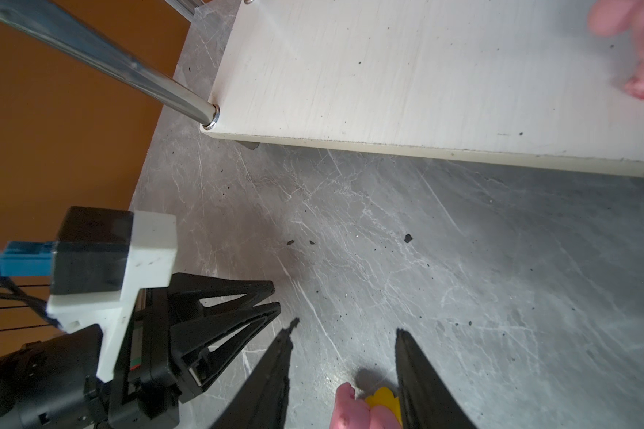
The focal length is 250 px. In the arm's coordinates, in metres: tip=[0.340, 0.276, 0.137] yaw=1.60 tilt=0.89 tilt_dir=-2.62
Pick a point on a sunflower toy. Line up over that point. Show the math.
Sunflower toy: pixel (383, 402)
Spot straight below the gripper: (418, 309)
Gap right in the image ~ -0.030 m
Gap up in the image ~ -0.062 m
Image right, in the arm's axes = (cos(yaw), sin(yaw)) = (cos(1.60), sin(1.60)) = (-0.029, 1.000)
Image up, in the arm's axes = (-sin(yaw), cos(yaw)) = (-1.000, -0.029)
Move = gap right * image right + gap up * image up = -0.030 * (-0.029, 1.000) + (-0.062) * (-1.000, -0.029) = (0.063, -0.028) m
New position = tip + move = (0.340, 0.276) + (0.063, -0.028) = (0.403, 0.248) m
Length of the move = sqrt(0.063**2 + (-0.028)**2) = 0.069 m
Lined up to begin with (within 0.02 m)? 0.069 >= 0.02, so no
